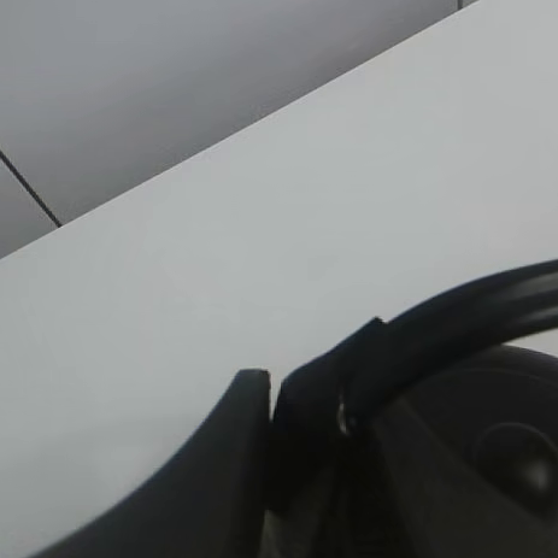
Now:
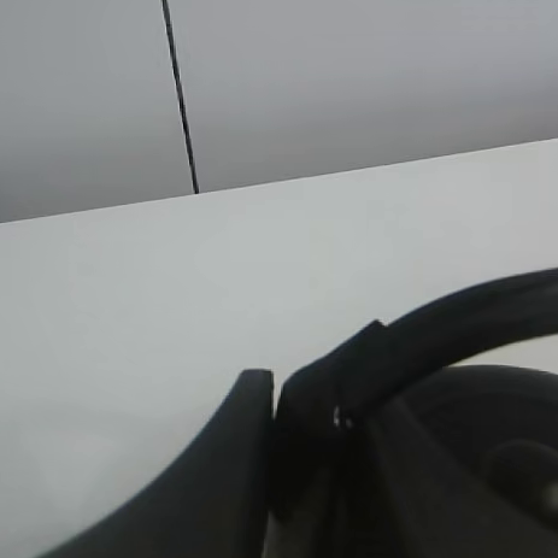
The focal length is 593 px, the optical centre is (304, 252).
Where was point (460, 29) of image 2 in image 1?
out of view
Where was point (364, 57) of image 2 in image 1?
[176, 17]
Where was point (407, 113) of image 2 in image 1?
[254, 60]
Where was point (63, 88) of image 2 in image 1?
out of view
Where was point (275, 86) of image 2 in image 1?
[89, 86]
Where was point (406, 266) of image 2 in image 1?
[287, 259]
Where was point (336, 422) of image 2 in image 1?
moved
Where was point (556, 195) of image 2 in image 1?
[431, 112]
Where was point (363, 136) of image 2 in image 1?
[215, 102]
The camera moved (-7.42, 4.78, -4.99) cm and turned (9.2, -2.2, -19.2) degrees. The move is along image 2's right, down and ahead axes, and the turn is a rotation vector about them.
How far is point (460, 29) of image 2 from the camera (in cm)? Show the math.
In image 1: out of view, so can't triangulate
Depth ≈ 49.6 cm
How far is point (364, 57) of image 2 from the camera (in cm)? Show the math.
In image 1: (176, 17)
Lens distortion: small
Corrected for the turn = (176, 17) rotated by (-9.2, 2.2, 19.2) degrees = (269, 98)
Parallax in x = 269 − 364 = -95 px
Pixels from centre = 269 − 304 = -35 px
Depth = (focal length × move right − pixels from centre × move ahead) ÷ parallax = (593 × (-7.42) − (-35) × (-4.99)) ÷ (-95) = (-4400.06 − 174.65) ÷ (-95) = -4574.71 ÷ (-95) = 48.2 cm
